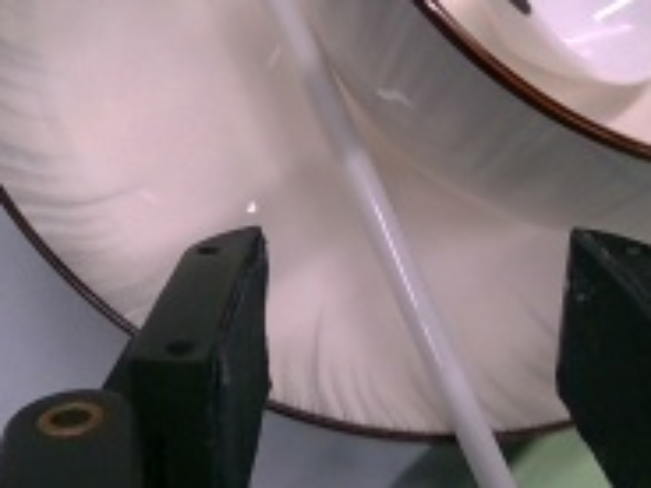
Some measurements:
Does point (359, 22) appear closer to the camera than point (185, 461) in this picture? Return a boolean. false
Which is farther out, point (521, 86) or point (143, 178)? Answer in a sentence. As for point (521, 86) and point (143, 178), the farther away is point (143, 178).
For this image, determine the depth of the white chopstick at (398, 242). (in inches) Answer in a sentence. The distance between the lens and the white chopstick at (398, 242) is 5.1 in.
